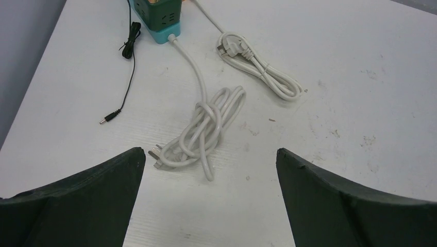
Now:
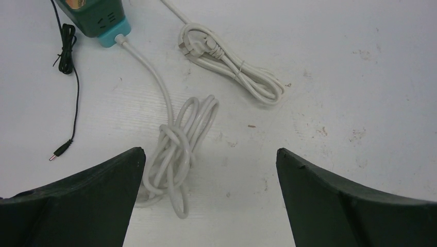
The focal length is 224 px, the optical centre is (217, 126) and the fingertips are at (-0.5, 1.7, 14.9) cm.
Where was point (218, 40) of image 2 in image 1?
[249, 45]
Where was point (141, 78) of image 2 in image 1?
[183, 70]
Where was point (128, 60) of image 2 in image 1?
[175, 55]
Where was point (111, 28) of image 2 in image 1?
[168, 26]
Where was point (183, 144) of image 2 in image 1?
[217, 118]
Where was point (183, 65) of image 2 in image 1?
[218, 64]
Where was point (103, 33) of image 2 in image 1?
[161, 30]
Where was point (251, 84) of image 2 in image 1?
[274, 82]
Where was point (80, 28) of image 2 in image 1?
[147, 21]
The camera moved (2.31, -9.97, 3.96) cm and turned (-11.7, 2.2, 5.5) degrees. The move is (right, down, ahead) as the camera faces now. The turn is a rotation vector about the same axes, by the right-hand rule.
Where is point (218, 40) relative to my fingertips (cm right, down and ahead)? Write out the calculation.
Same point in image 1: (249, 45)
Lens distortion: small
With the camera's turn undone = (249, 45) rotated by (11.7, -2.2, -5.5) degrees = (232, -14)
Parallax in y = -14 - 40 = -54 px
Pixels from centre = -14 - 126 = -140 px
Depth = (focal length * move down - pixels from centre * move ahead) / parallax = (224 * (-9.97) - (-140) * 3.96) / (-54) = (-2233.28 - (-554.4)) / (-54) = -1678.88 / (-54) = 31.1 cm
Right of the camera = (x - centre x) * depth / focal length = (218 - 217) * 31.1 / 224 = 0.1 cm
Down from the camera = (y - centre y) * depth / focal length = (40 - 126) * 31.1 / 224 = -11.9 cm
From the fingertips = (right, down, depth) - fingertips = (0.1, -11.9, 31.1) - (-0.5, 1.7, 14.9) = (0.6, -13.6, 16.2) cm
Between the fingers? no
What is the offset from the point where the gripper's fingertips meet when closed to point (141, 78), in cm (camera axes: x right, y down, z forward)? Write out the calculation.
Same point in image 1: (183, 70)
Lens distortion: small
With the camera's turn undone = (183, 70) rotated by (11.7, -2.2, -5.5) degrees = (163, 22)
Parallax in y = 22 - 78 = -56 px
Pixels from centre = 22 - 126 = -104 px
Depth = (focal length * move down - pixels from centre * move ahead) / parallax = (224 * (-9.97) - (-104) * 3.96) / (-56) = (-2233.28 - (-411.84)) / (-56) = -1821.44 / (-56) = 32.5 cm
Right of the camera = (x - centre x) * depth / focal length = (141 - 217) * 32.5 / 224 = -11.0 cm
Down from the camera = (y - centre y) * depth / focal length = (78 - 126) * 32.5 / 224 = -7.0 cm
From the fingertips = (right, down, depth) - fingertips = (-11.0, -7.0, 32.5) - (-0.5, 1.7, 14.9) = (-10.5, -8.7, 17.6) cm
Between the fingers? no
